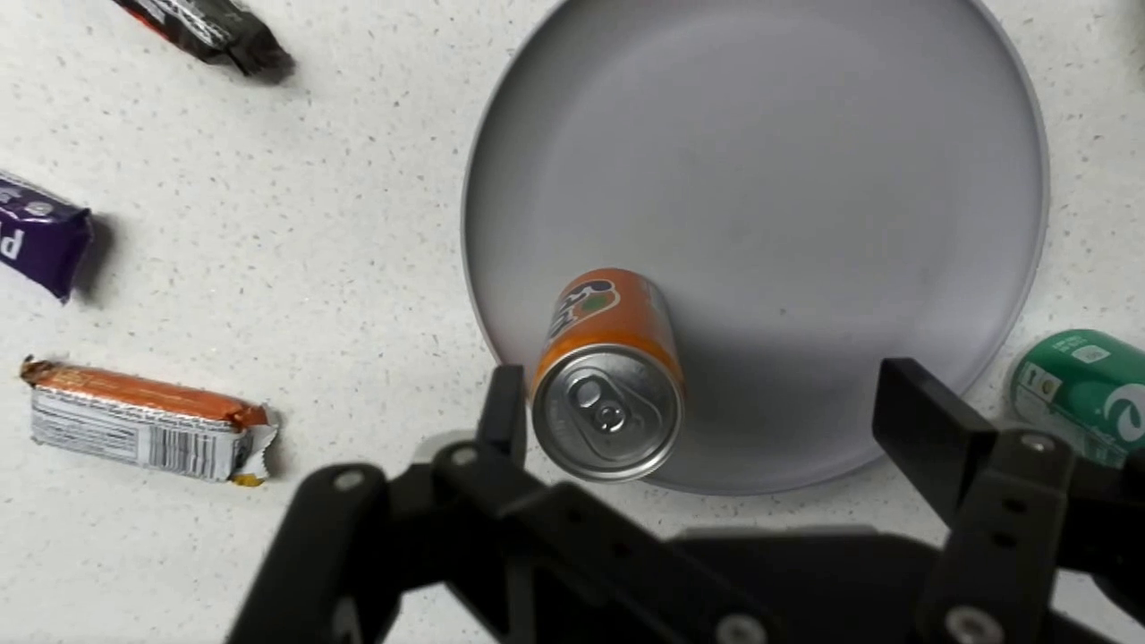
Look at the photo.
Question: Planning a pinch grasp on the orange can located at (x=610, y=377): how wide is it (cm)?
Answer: I'd estimate 5.0 cm.

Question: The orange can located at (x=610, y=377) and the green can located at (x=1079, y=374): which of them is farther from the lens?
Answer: The green can is farther.

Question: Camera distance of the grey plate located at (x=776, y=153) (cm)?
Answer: It's about 29.9 cm away.

